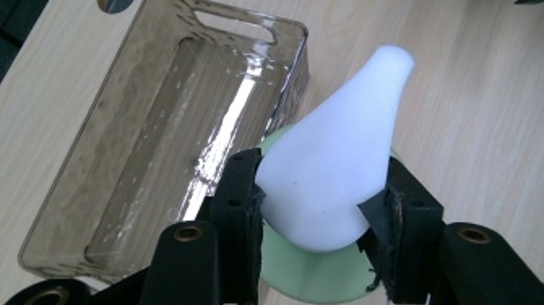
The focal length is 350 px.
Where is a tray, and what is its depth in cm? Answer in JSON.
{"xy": [207, 80], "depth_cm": 37.5}
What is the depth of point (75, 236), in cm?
33.0
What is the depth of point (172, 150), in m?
0.362
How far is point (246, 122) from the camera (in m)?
0.359
